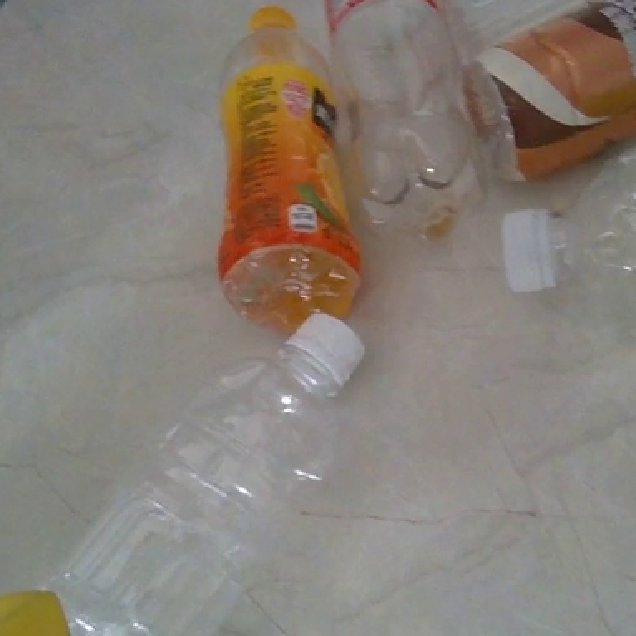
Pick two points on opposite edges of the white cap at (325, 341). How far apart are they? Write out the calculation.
Physical span ≈ 2.8 cm
Edges: (303, 324), (356, 365)
Span in pixels = sqrt((356 - 303)^2 + (365 - 324)^2) = 67 px
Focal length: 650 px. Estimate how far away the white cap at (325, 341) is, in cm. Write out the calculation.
Distance = focal length * physical span / span in pixels = 650 * 2.8 / 67 = 27.2 cm
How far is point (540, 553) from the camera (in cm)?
23.8
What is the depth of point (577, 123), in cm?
26.8
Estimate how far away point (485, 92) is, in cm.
27.3
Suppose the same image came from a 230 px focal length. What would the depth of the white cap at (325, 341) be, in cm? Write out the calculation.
Distance = focal length * physical span / span in pixels = 230 * 2.8 / 67 = 9.6 cm
